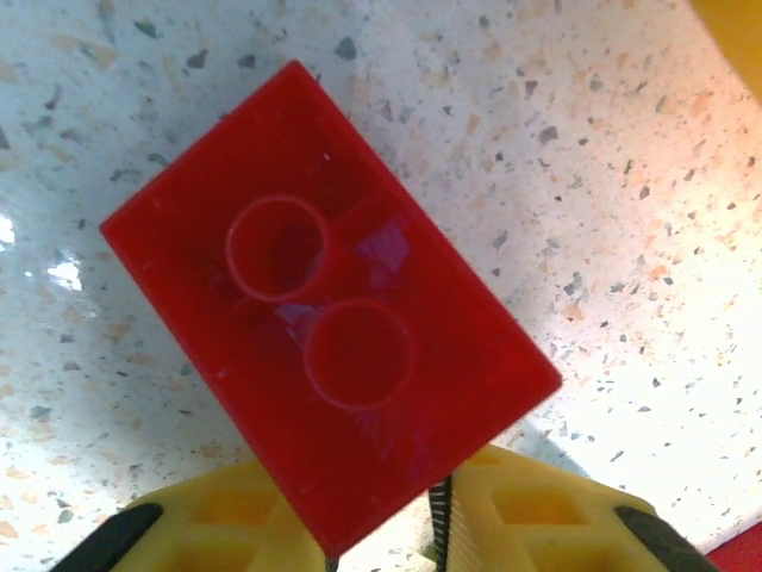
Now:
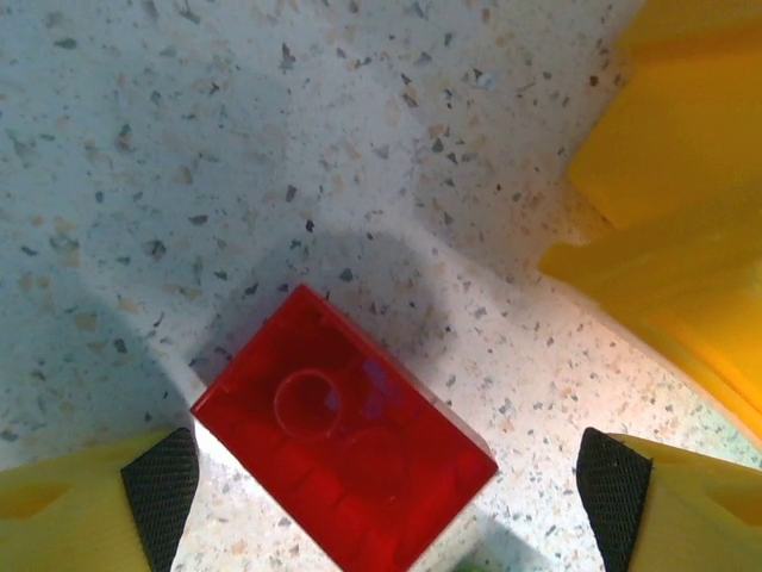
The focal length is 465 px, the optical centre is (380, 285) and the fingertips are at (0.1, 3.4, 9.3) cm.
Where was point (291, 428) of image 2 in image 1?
[245, 276]
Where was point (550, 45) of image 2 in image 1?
out of view
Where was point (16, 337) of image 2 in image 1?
out of view
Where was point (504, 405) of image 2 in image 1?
[571, 283]
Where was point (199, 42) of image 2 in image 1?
out of view
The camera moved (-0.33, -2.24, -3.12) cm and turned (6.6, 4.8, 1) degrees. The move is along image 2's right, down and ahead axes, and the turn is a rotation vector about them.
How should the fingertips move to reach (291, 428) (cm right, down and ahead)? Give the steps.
Match in image 1: (245, 276)
Lens distortion: small
Without the rotation = (245, 276) rotated by (-6.6, -4.8, -1) degrees = (201, 333)
Parallax in y = 333 - 428 = -95 px
Pixels from centre = 333 - 285 = 48 px
Depth = (focal length · move down - pixels from centre · move ahead) / parallax = (465 · (-2.24) - 48 · (-3.12)) / (-95) = (-1041.6 - (-149.76)) / (-95) = -891.84 / (-95) = 9.4 cm
Right of the camera = (x - centre x) · depth / focal length = (291 - 380) · 9.4 / 465 = -1.8 cm
Down from the camera = (y - centre y) · depth / focal length = (428 - 285) · 9.4 / 465 = 2.9 cm
Offset = (right, down, depth) - fingertips = (-1.8, 2.9, 9.4) - (0.1, 3.4, 9.3) = (-1.9, -0.5, 0.1) cm
If I closed now, would that point be between the fingertips? yes
